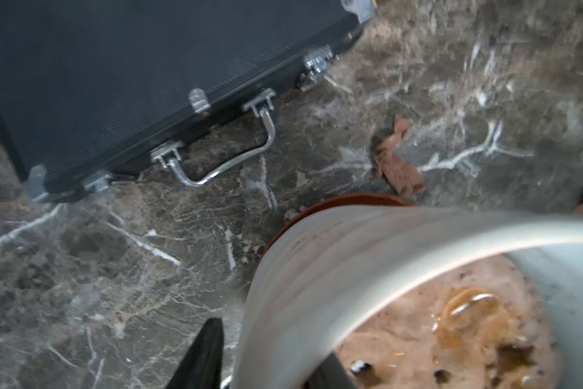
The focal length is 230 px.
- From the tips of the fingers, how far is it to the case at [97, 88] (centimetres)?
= 19.4
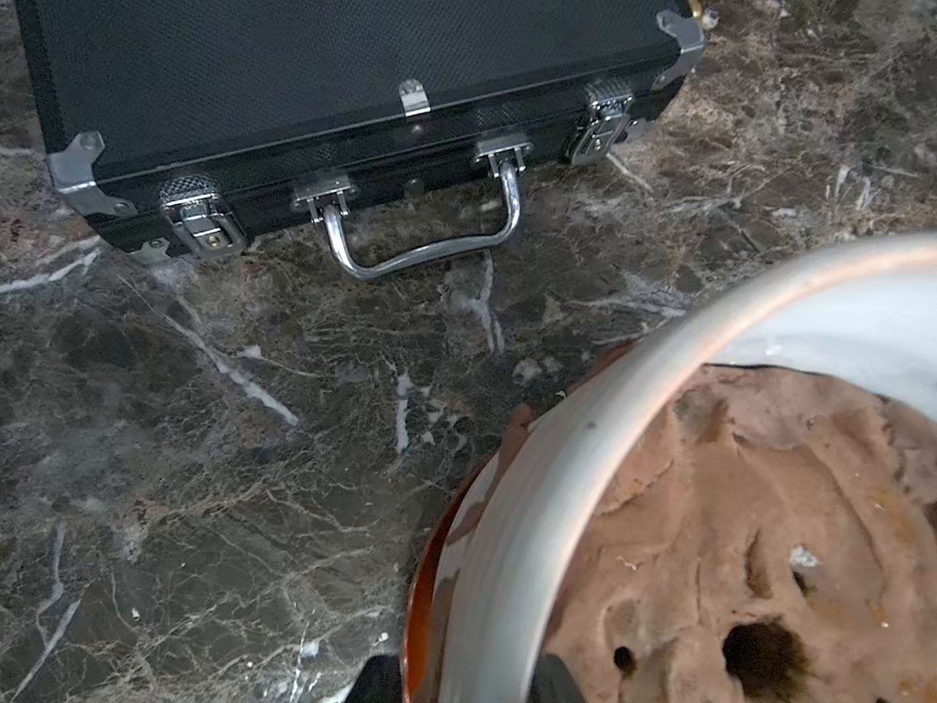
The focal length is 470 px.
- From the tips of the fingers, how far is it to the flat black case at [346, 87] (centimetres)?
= 21.6
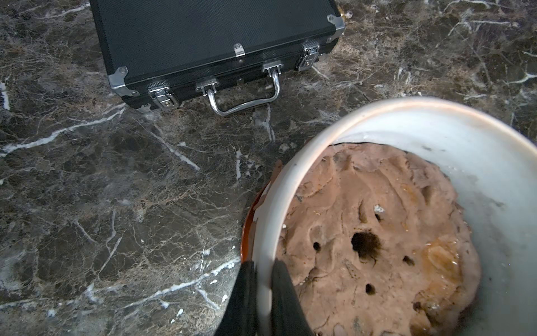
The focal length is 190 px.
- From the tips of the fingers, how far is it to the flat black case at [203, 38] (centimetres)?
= 24.1
